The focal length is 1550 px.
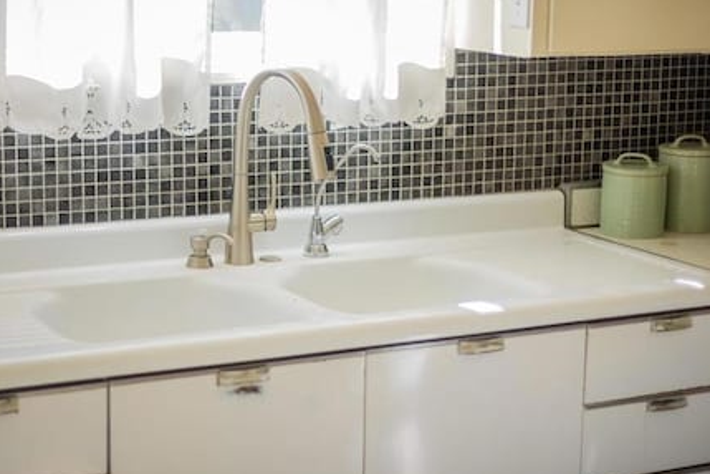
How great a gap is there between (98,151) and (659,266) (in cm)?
123

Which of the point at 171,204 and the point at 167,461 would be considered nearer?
the point at 167,461

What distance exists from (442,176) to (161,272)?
2.50 feet

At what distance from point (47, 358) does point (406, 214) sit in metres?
1.18

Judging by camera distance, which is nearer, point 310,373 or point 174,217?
point 310,373

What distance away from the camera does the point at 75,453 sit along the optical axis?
2.63 metres

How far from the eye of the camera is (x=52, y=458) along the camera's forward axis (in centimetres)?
261

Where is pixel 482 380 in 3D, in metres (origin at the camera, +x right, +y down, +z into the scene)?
(0.24, 0.27, 2.99)

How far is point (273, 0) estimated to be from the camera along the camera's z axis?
3.30 m

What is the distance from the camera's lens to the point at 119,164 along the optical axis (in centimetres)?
326

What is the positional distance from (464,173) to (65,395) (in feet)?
4.42

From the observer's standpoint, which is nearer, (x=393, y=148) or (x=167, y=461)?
(x=167, y=461)

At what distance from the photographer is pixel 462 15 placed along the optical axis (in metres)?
3.50

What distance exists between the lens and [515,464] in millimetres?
3057

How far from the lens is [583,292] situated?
3.12m

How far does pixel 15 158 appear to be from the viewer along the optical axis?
316 centimetres

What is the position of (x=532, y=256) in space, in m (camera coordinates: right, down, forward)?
(0.39, 0.04, 3.47)

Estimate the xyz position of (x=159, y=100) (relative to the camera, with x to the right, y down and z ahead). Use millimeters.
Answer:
(-406, -284, 3212)

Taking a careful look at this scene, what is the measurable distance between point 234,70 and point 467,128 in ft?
2.00

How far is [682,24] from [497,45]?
1.43 ft

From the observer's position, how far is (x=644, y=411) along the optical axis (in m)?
3.19
